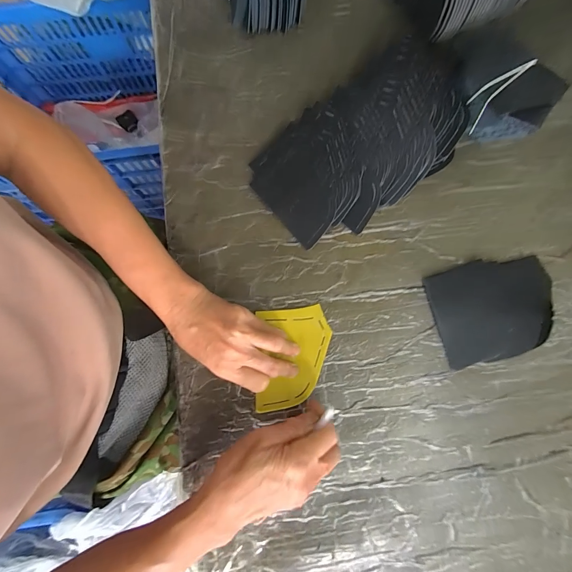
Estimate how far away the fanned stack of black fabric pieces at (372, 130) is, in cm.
37.3
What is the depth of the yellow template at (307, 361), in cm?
34.3
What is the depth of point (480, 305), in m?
0.355
